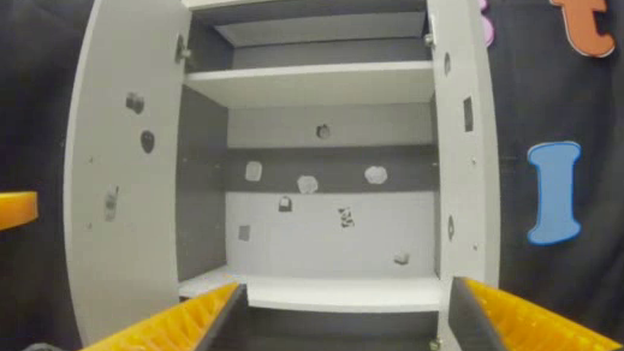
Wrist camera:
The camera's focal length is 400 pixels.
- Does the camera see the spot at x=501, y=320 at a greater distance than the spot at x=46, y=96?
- No.
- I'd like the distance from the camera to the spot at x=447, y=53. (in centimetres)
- 42.6 centimetres.
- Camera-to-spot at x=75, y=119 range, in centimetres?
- 39.5 centimetres.
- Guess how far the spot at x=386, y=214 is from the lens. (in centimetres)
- 84.9 centimetres.
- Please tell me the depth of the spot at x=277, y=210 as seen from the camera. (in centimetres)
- 90.1 centimetres.
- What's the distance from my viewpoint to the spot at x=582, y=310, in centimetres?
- 83.9 centimetres.
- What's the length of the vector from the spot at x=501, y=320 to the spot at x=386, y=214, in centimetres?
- 73.7 centimetres.
